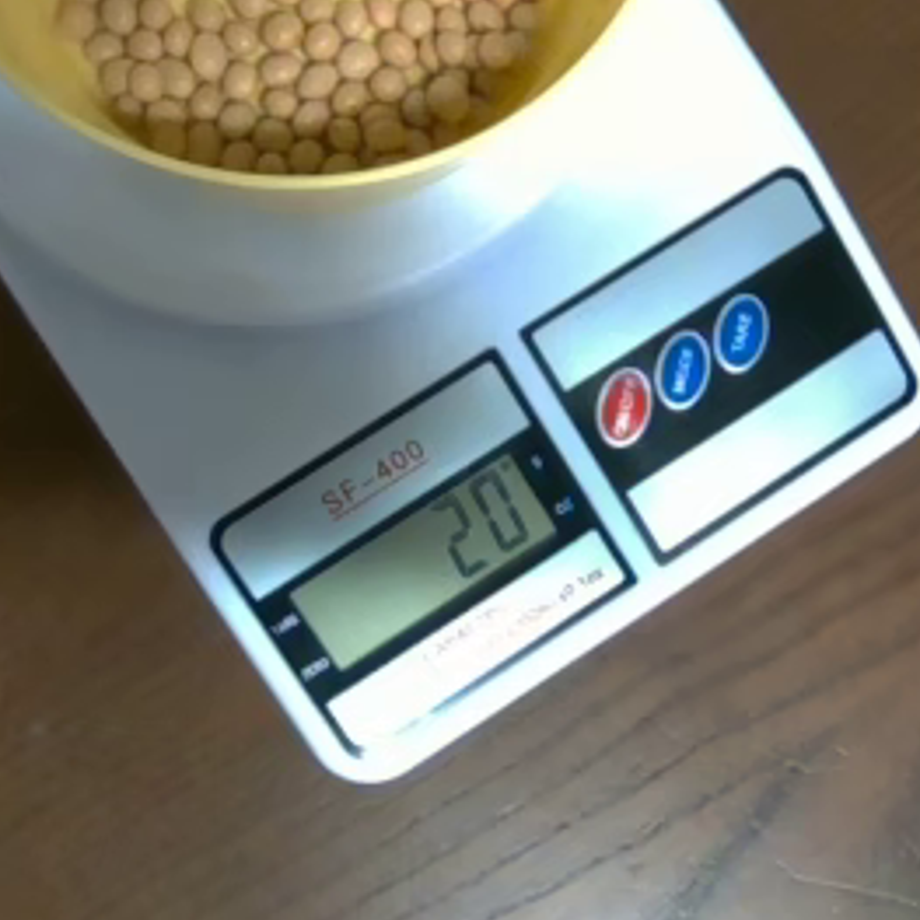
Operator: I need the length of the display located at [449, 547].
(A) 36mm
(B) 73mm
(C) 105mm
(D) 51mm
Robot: (D) 51mm
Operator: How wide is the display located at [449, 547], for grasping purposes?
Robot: 19mm.
